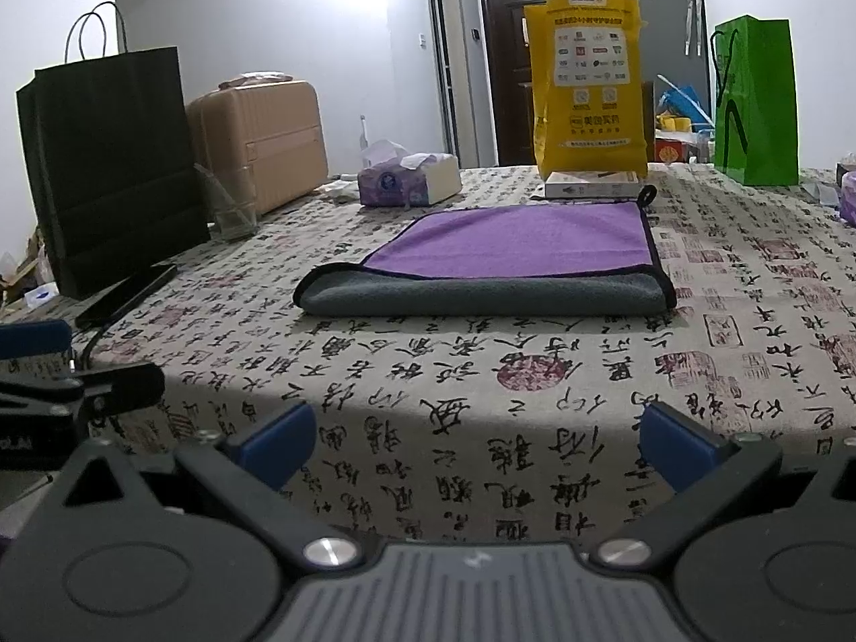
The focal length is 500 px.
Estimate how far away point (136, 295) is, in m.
0.48
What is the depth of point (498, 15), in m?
4.57
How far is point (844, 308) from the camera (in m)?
0.31
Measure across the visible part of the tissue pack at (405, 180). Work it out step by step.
Physical span ≈ 16.3 cm
Edge pixels: (358, 182), (460, 179)
Apparent span = √((460 − 358)² + (182 − 179)²) = 102 px
